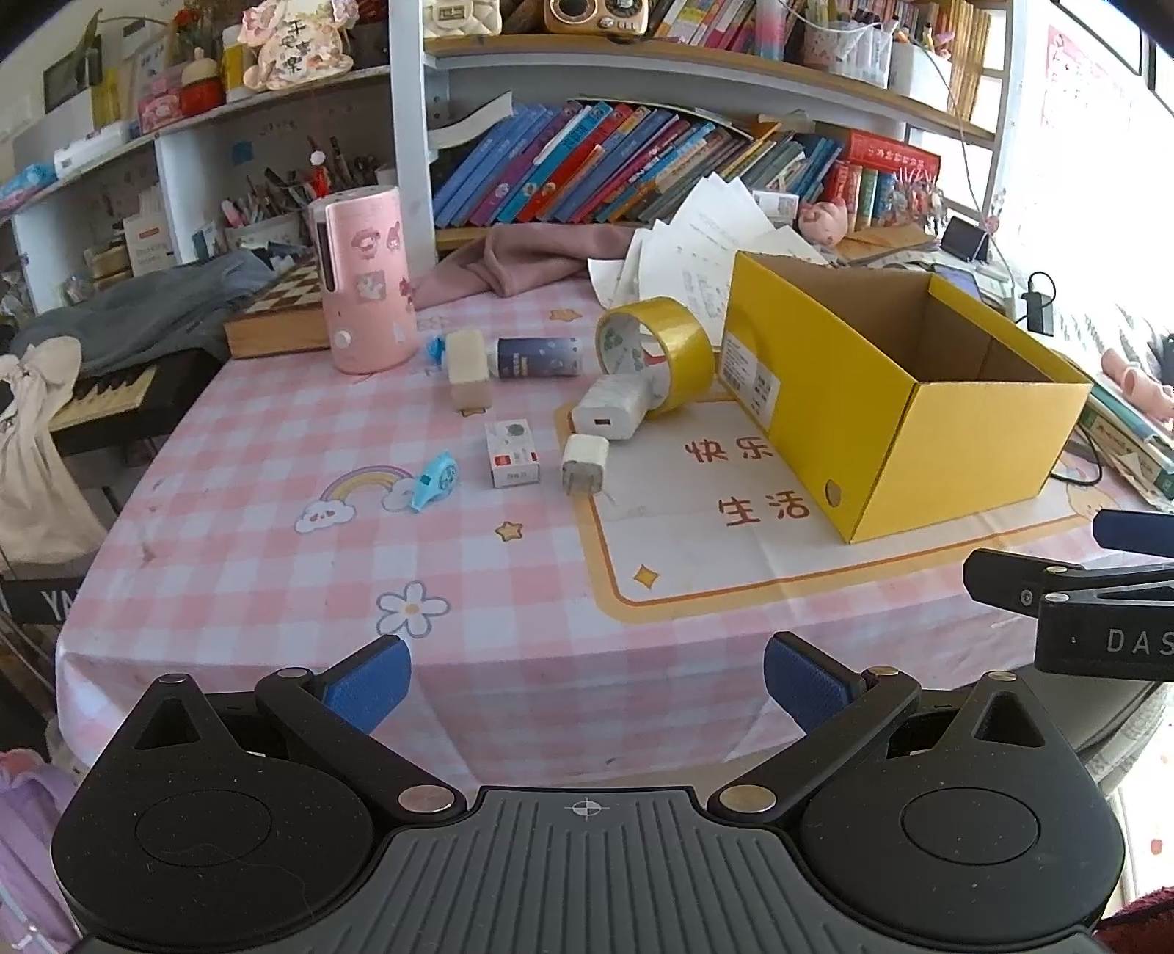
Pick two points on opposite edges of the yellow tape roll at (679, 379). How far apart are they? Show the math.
True size ≈ 8.2 cm
Opposite edges: (638, 302), (673, 408)
Size in the image = √((673 - 638)² + (408 - 302)²) = 112 px
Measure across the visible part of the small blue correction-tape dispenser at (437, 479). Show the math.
True size ≈ 4.1 cm
Opposite edges: (417, 511), (452, 458)
Size in the image = √((452 - 417)² + (511 - 458)²) = 64 px
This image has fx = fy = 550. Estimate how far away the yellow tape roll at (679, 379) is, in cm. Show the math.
Depth = focal length × true size / size in the image = 550 × 8.2 / 112 = 40.3 cm
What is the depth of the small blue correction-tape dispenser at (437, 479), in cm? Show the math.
Depth = focal length × true size / size in the image = 550 × 4.1 / 64 = 35.2 cm
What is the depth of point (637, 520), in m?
0.336
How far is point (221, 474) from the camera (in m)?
0.360
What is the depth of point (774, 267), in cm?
40.4
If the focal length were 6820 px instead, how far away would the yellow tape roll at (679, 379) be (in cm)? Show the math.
Depth = focal length × true size / size in the image = 6820 × 8.2 / 112 = 499.3 cm
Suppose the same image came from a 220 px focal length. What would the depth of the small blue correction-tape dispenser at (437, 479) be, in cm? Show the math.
Depth = focal length × true size / size in the image = 220 × 4.1 / 64 = 14.1 cm
